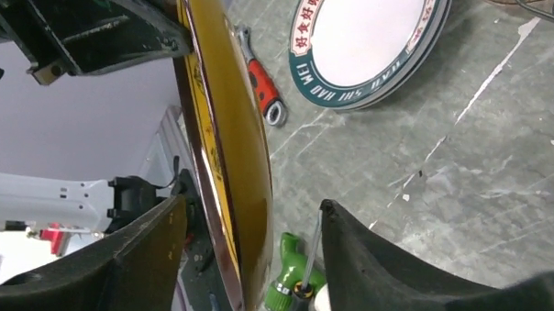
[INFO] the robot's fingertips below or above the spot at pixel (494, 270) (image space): Above
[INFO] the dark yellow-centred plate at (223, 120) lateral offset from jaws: Left: 6 millimetres
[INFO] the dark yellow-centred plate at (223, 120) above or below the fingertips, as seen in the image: Above
